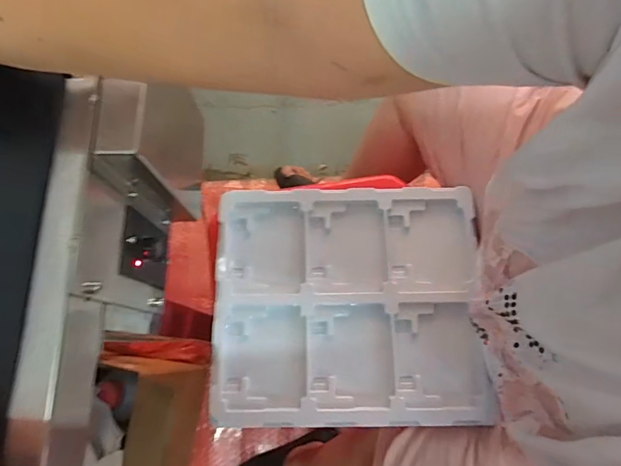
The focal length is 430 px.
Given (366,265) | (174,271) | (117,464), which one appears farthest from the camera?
(174,271)

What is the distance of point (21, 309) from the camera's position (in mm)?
365

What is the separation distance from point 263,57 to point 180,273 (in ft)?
2.787

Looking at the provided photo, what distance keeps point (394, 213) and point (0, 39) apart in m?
0.422

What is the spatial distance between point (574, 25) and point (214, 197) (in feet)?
3.308

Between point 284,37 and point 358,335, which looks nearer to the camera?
point 284,37

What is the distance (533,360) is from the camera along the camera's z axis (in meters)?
0.240

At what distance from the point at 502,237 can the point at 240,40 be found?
0.207 m

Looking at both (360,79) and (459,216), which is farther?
(459,216)

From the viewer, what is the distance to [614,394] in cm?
18.5

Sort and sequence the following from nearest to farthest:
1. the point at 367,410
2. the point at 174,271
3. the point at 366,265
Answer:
1. the point at 367,410
2. the point at 366,265
3. the point at 174,271

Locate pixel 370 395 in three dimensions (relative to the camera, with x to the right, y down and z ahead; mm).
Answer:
(68, 185, 488)

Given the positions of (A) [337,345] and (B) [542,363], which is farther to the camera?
(A) [337,345]

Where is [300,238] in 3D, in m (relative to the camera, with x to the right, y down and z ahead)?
(-0.013, 0.007, 0.540)

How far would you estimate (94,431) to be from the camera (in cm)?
67.9

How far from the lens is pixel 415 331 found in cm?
50.7

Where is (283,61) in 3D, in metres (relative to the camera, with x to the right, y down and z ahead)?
(-0.014, -0.091, 0.228)

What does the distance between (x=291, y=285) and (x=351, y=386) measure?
135mm

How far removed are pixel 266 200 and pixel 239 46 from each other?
326 millimetres

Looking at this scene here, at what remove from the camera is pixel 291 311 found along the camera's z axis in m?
0.514

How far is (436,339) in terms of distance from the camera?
0.503 meters

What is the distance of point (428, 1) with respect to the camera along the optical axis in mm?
173

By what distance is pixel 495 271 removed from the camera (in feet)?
0.974
